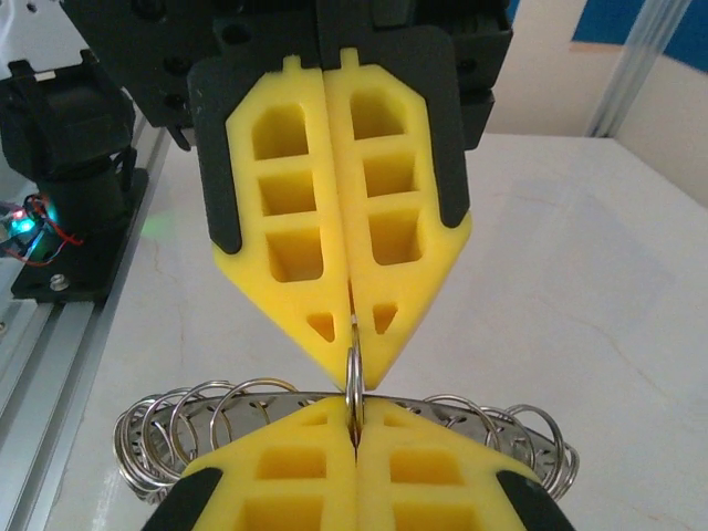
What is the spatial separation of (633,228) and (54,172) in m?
0.601

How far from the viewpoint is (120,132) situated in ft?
1.125

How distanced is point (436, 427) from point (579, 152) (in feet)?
2.375

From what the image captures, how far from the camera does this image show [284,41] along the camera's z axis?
0.086m

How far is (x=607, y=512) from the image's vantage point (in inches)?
10.38

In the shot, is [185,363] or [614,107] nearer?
[185,363]

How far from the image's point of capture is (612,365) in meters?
0.353

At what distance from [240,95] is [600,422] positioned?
33.6 centimetres

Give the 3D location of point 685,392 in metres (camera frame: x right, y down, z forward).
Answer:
(0.264, 0.100, 0.341)

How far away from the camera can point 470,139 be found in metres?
0.143

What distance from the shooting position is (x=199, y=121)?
84mm

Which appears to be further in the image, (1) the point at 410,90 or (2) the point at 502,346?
(2) the point at 502,346

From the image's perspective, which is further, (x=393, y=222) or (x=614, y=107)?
(x=614, y=107)

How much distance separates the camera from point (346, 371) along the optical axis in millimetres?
83

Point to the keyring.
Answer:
(238, 408)

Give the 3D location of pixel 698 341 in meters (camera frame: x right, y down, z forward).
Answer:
(0.311, 0.068, 0.386)

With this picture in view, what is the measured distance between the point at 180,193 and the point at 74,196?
0.122m

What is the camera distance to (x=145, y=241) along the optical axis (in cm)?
40.3
